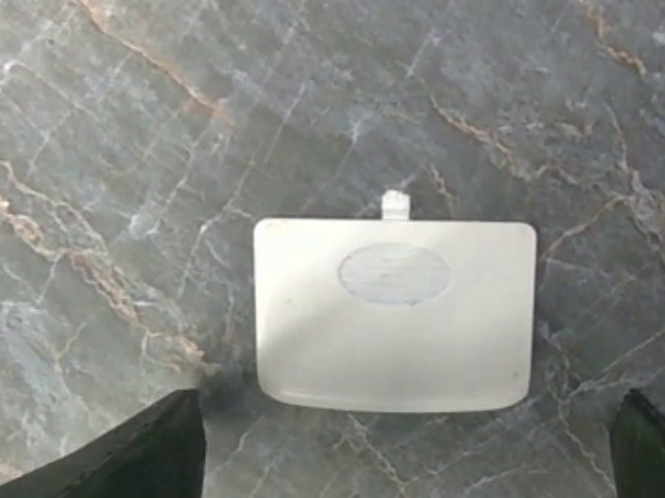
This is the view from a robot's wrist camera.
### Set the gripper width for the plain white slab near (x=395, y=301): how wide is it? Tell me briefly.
The plain white slab near (x=395, y=301) measures 5.0 cm across.

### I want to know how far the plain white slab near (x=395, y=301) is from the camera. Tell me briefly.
In camera coordinates, the plain white slab near (x=395, y=301) has a depth of 14.3 cm.

